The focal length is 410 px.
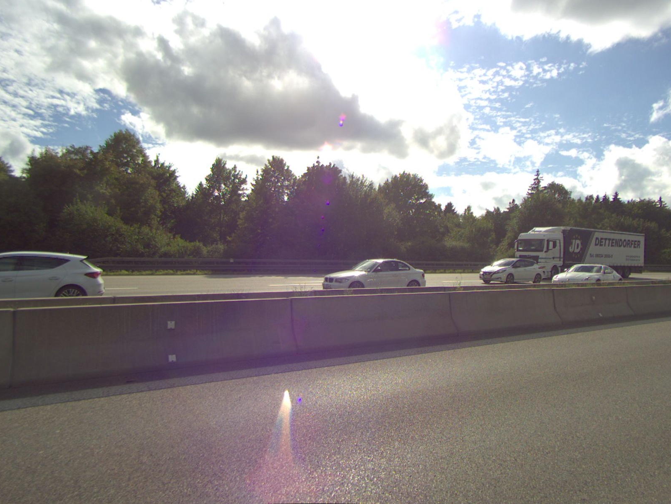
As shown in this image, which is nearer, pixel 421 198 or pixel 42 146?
pixel 42 146

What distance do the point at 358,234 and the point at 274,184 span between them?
1074cm

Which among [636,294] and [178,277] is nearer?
[636,294]

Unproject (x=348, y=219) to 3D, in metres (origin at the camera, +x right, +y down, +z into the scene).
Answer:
(1.41, -3.37, 45.23)

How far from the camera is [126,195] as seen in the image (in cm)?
3453

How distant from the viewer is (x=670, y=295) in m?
13.7

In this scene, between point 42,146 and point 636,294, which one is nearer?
point 636,294

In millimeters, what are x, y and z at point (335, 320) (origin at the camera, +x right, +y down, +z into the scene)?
(-2, 1075, 6787)

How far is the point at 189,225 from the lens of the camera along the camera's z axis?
149 feet

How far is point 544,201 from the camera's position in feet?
200

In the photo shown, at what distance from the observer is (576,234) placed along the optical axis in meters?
34.2

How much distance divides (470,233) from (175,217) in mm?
34861

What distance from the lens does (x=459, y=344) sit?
718 centimetres

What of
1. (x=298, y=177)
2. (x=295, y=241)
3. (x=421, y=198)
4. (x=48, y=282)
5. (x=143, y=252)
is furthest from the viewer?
(x=421, y=198)

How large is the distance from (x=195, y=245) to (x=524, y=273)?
81.8 feet

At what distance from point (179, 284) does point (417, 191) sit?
47013 millimetres

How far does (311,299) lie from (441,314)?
2911 millimetres

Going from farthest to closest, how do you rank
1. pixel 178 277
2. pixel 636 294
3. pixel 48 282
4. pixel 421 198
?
pixel 421 198 > pixel 178 277 > pixel 636 294 > pixel 48 282

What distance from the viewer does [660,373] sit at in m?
5.72

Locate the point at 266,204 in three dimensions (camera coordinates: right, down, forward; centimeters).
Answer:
(-664, -437, 3930)

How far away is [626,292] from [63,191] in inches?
1397

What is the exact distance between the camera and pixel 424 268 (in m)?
16.8

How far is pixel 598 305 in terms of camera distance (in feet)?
36.6
